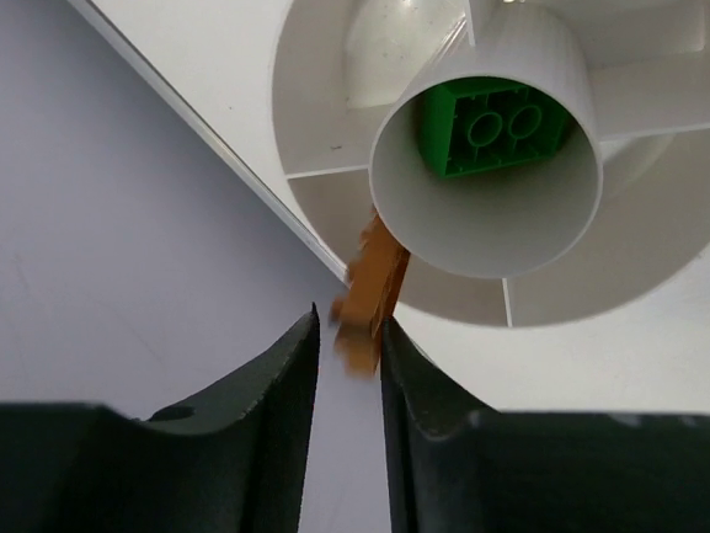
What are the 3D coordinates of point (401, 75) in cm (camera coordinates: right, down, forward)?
(2.1, -8.6, 21.5)

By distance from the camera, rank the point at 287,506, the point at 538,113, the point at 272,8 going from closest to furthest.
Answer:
1. the point at 287,506
2. the point at 538,113
3. the point at 272,8

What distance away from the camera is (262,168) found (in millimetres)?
296

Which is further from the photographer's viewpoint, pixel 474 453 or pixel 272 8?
pixel 272 8

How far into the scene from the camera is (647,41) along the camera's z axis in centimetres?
17.8

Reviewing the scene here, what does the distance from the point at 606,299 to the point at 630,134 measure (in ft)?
0.21

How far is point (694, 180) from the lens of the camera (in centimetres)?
16.2

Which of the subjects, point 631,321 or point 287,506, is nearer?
point 287,506

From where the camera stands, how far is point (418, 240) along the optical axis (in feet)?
0.50

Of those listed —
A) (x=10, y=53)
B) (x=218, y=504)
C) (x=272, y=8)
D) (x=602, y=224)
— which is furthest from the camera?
(x=10, y=53)

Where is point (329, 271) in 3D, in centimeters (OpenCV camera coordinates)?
(-1.9, 0.4, 36.2)

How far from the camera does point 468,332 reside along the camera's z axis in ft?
1.06

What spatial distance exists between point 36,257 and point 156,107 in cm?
12.9

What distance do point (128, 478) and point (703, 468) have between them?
0.04 meters

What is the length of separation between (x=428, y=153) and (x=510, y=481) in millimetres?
153

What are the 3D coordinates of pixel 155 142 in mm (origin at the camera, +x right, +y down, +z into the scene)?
(-128, -80, 312)

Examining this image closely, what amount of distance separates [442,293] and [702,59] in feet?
0.41

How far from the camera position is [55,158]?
267 millimetres

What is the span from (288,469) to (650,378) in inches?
11.16

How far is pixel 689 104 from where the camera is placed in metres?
0.14

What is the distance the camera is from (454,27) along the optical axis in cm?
19.8

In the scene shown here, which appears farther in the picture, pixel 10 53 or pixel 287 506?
pixel 10 53

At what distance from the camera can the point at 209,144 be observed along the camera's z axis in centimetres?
31.7
